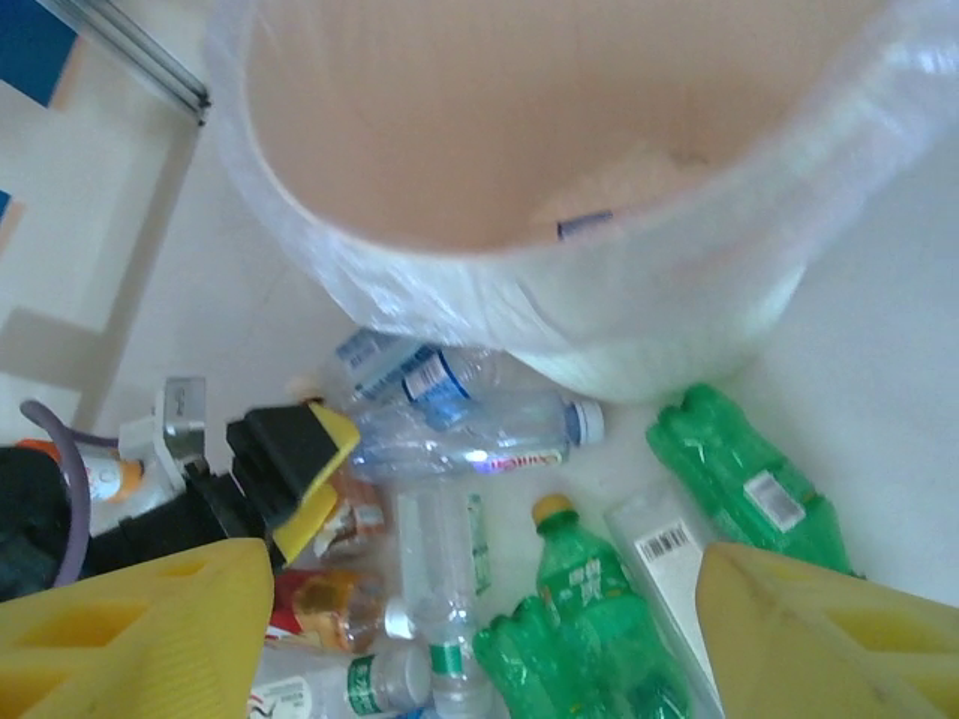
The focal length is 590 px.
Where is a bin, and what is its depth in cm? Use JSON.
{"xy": [408, 138], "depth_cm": 34.6}
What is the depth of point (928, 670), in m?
0.059
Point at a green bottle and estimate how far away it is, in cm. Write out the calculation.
Pixel: (743, 483)
Endpoints: (719, 528), (789, 461)
Span in pixels = √((789 − 719)² + (528 − 461)²) = 97 px
Actual span ≈ 5.9 cm
Depth = focal length × actual span / span in pixels = 590 × 5.9 / 97 = 35.9 cm
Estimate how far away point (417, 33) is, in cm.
31.9
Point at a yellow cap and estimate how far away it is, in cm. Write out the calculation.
Pixel: (550, 505)
Endpoints: (532, 515), (568, 499)
Span in pixels = √((568 − 532)² + (515 − 499)²) = 39 px
Actual span ≈ 2.8 cm
Depth = focal length × actual span / span in pixels = 590 × 2.8 / 39 = 42.4 cm
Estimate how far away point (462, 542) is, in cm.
40.5
